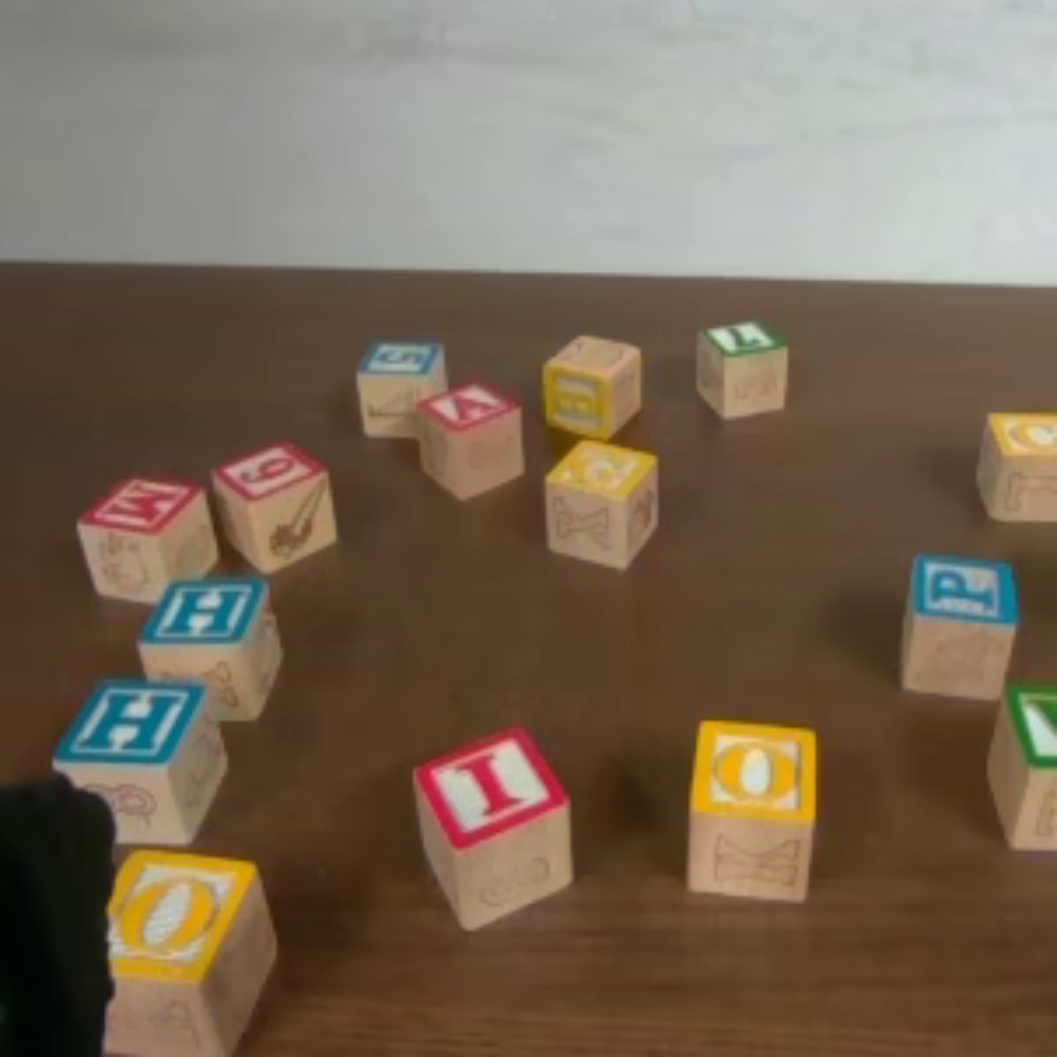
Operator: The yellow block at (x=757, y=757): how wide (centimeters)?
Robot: 3.0 centimeters
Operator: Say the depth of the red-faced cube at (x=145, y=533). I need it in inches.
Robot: 15.0 inches
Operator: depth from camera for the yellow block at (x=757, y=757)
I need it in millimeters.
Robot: 288 millimeters
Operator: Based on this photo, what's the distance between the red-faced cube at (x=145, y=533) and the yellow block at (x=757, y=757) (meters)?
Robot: 0.225 meters
